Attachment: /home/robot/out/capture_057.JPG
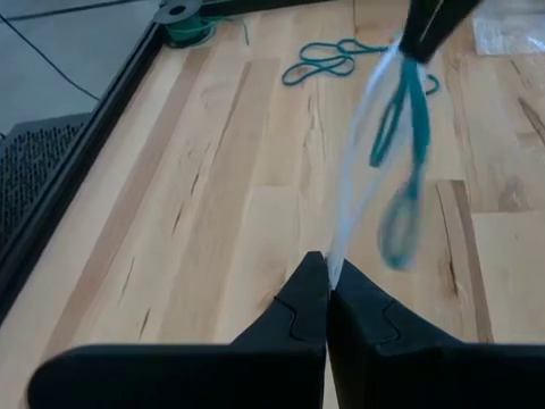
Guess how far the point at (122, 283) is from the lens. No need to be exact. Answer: 299 millimetres
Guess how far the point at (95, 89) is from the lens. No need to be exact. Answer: 2098 millimetres
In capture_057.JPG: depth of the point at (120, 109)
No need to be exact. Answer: 450 millimetres
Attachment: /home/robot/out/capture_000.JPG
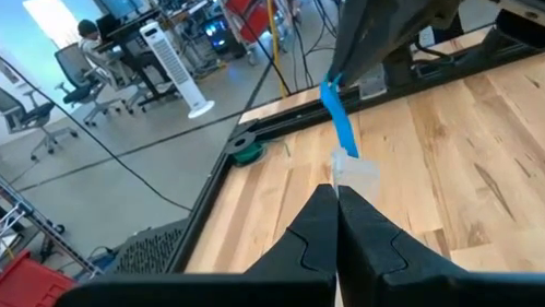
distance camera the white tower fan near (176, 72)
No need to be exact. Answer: 3442 millimetres
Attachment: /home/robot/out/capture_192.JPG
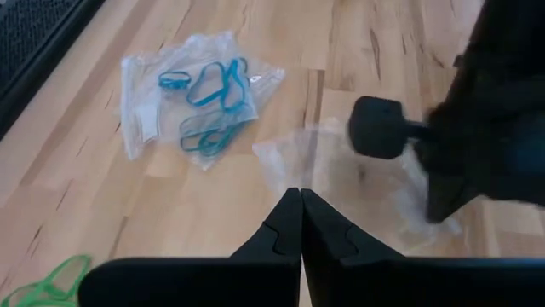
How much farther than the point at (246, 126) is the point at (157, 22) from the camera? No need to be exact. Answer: 90 millimetres
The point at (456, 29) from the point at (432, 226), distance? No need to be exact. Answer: 302 millimetres
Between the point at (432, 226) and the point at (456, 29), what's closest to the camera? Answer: The point at (432, 226)
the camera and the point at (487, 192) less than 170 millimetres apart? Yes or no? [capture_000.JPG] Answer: No
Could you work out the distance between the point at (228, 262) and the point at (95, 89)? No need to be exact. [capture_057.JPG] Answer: 2156 millimetres
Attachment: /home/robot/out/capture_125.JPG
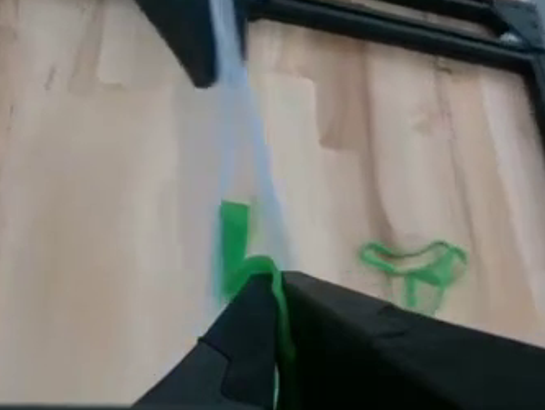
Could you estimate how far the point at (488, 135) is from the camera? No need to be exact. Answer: 504 millimetres
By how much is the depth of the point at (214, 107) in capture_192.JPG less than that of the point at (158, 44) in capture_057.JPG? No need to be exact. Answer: 193 millimetres
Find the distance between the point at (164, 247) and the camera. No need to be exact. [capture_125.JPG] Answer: 348 millimetres
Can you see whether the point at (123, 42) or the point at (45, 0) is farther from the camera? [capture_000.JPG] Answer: The point at (45, 0)
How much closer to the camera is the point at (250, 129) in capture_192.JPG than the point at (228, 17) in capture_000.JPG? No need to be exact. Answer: 3365 millimetres
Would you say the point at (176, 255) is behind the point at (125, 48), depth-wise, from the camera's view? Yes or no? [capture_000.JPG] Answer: No
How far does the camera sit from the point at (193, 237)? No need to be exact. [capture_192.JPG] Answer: 261 millimetres
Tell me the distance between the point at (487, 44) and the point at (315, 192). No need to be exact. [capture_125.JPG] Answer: 259 millimetres
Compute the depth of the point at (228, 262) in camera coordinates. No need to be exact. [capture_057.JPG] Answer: 286 millimetres
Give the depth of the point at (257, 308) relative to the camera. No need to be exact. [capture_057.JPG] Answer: 257 millimetres
